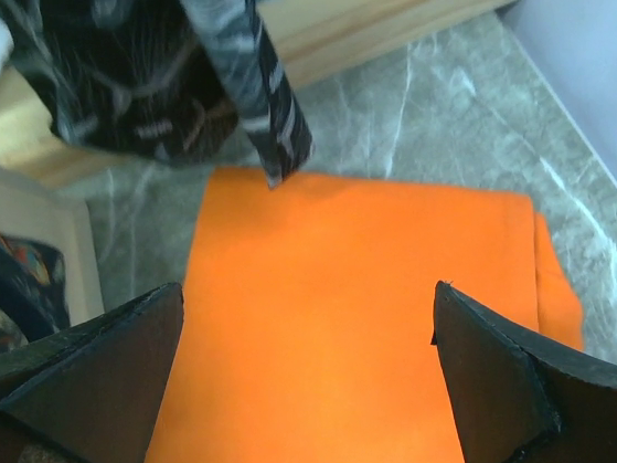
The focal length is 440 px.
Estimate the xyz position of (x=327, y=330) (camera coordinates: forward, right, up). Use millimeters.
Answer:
(300, 13, -69)

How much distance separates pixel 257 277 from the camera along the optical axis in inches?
12.44

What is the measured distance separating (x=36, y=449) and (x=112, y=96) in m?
0.210

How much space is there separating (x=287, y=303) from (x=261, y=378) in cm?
5.4

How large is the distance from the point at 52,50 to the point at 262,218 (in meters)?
0.164

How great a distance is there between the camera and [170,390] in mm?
301

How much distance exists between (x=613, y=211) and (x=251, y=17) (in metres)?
0.313

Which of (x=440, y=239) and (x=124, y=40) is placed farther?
(x=440, y=239)

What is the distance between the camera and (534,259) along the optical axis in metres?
0.299

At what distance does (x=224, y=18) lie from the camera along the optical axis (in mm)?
185

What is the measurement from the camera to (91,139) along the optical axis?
0.299 m

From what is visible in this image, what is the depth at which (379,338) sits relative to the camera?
29.5 centimetres

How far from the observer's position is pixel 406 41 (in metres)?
0.399

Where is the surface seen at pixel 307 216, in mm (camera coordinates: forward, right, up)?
(327, -1, 11)

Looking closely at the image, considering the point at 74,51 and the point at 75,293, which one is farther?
the point at 75,293

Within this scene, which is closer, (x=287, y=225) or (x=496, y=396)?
(x=496, y=396)

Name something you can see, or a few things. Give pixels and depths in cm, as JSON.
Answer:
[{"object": "folded cloth", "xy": [347, 343], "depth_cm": 29.6}]

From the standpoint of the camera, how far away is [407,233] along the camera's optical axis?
31.6 cm
